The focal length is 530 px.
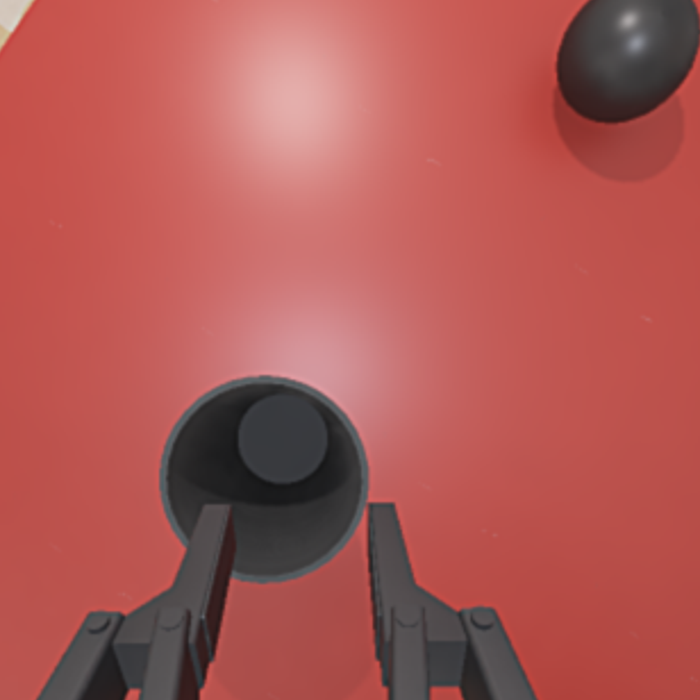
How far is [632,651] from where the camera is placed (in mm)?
326

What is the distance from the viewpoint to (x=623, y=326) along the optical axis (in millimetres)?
327

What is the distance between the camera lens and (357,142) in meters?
0.32

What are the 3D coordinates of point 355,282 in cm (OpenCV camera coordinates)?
(0.3, -3.8, 31.8)

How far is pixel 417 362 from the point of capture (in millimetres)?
320

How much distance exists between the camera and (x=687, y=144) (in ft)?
1.08

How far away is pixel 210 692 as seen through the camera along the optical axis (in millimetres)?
310

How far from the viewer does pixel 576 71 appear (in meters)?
0.28

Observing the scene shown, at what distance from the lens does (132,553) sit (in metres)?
0.31
